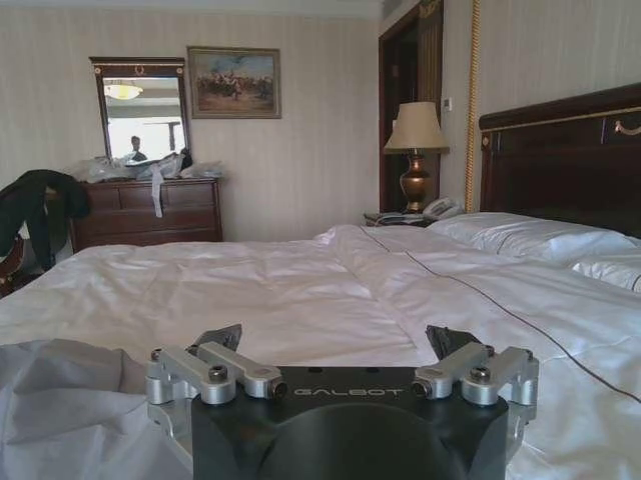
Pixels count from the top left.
**Question:** Identify the one closer to the camera: the spot at column 178, row 304 or the spot at column 190, row 84.
**Answer:** The spot at column 178, row 304.

**Question:** Depth of the spot at column 16, row 202 minus depth of the spot at column 130, row 298 (centimeters)?
**Answer:** 154 cm.

**Question:** Tell me the distance from the viewpoint to the spot at column 161, row 261. Report lengths in centimeters.
**Answer:** 151 cm.

